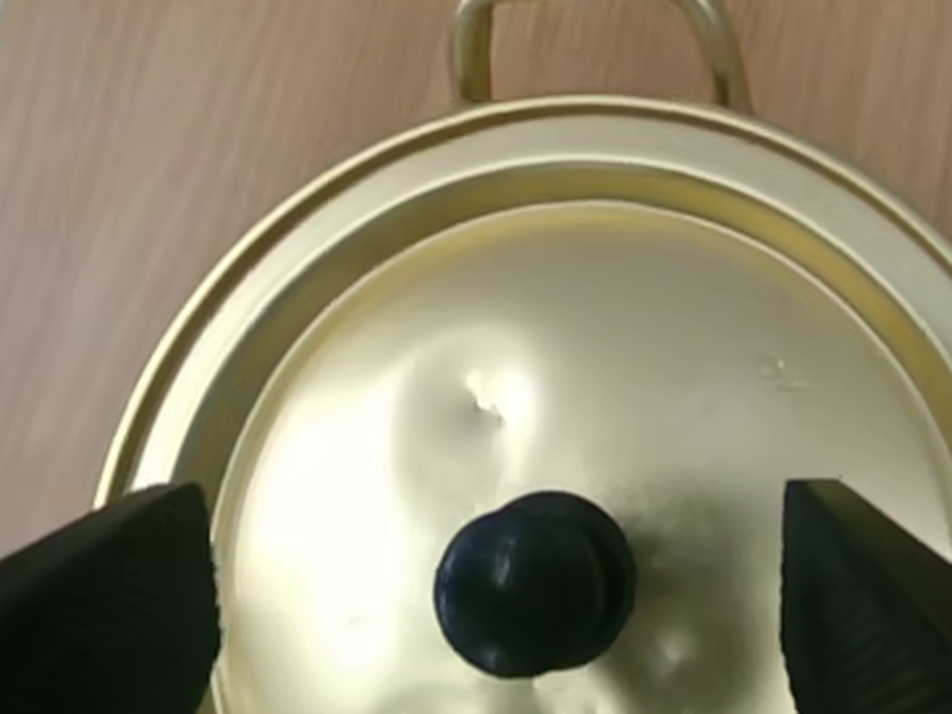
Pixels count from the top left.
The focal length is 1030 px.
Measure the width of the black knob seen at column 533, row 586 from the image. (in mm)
Somewhere near 31 mm.

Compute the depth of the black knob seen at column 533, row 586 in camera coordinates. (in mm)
Depth: 143 mm.

